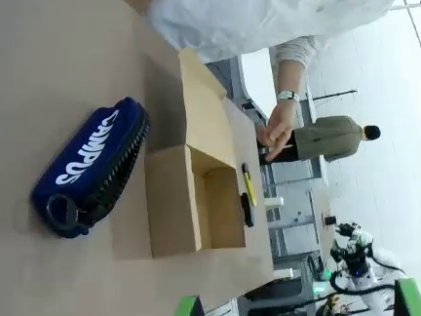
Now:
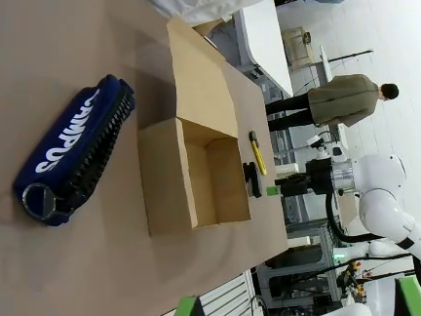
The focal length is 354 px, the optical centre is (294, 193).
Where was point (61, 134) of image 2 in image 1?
[80, 149]
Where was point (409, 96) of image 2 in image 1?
[391, 137]
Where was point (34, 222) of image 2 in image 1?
[48, 234]
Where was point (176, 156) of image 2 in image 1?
[184, 181]
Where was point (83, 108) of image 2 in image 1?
[101, 127]
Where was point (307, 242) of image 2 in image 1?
[290, 274]
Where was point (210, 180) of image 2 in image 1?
[207, 208]
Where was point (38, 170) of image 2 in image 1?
[58, 182]
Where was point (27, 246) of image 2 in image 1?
[42, 256]
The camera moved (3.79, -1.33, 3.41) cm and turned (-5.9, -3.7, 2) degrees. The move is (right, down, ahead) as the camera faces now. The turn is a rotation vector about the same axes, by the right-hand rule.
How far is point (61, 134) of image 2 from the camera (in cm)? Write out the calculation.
Same point in image 1: (80, 149)
Lens distortion: too large to triangulate
Depth ≈ 35.8 cm
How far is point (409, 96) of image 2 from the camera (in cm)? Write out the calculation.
Same point in image 1: (391, 137)
Lens distortion: too large to triangulate
Depth ≈ 393.5 cm
